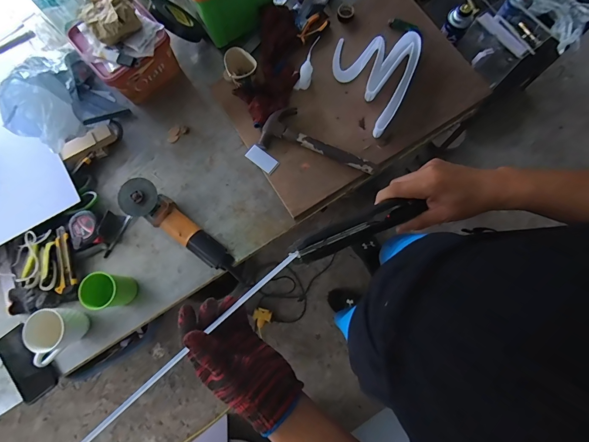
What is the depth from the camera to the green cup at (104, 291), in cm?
70.5
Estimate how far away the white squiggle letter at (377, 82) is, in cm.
80.7
